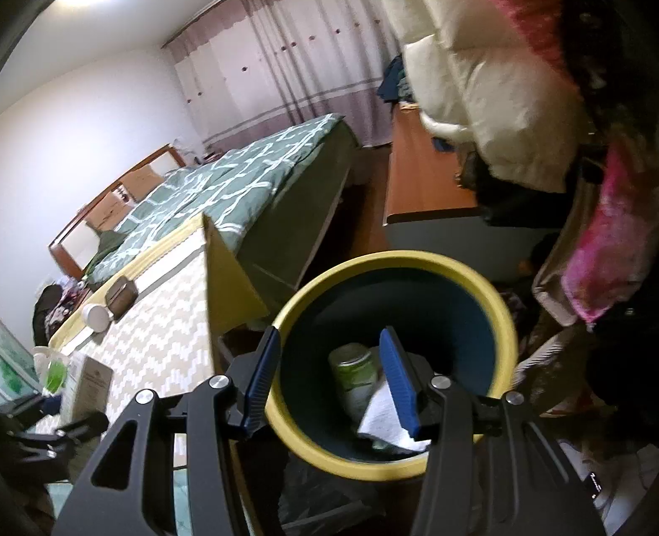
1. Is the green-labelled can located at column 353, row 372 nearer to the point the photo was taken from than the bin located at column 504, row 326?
no
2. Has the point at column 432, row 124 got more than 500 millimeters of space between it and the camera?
no
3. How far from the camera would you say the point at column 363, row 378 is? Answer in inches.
12.2 inches
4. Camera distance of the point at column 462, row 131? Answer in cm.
23.5 centimeters
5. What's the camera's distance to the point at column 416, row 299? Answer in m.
0.297 meters
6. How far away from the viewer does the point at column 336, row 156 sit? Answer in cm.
162.0 centimeters
